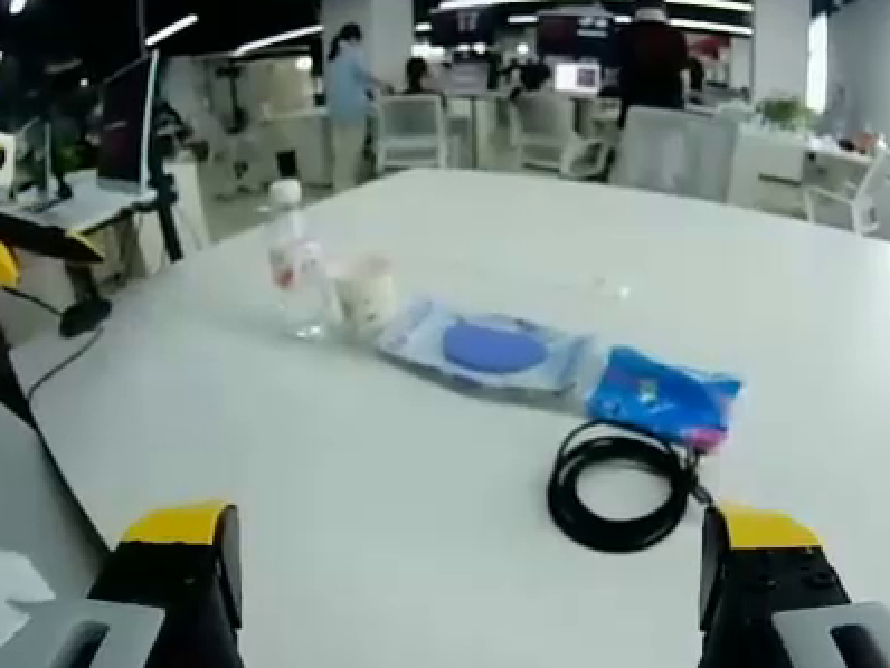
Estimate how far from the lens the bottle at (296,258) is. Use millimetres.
486 millimetres
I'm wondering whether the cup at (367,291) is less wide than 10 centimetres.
yes
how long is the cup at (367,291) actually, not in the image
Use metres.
0.090 metres
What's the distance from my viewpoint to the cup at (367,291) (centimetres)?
48.1 centimetres
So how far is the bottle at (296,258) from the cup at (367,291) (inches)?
3.5 inches
